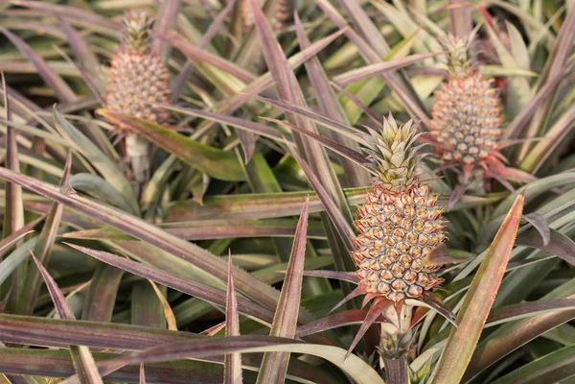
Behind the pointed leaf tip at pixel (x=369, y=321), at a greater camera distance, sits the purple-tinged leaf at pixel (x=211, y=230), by thirty-two centimetres.
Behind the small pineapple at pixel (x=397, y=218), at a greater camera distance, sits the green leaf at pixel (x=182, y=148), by forty-three centimetres.
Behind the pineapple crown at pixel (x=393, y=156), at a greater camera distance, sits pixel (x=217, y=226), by thirty-two centimetres.
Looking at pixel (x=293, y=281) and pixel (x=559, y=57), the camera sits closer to pixel (x=293, y=281).
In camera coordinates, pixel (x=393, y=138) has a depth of ninety-eight centimetres.
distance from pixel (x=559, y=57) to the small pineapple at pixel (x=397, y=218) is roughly sixty centimetres
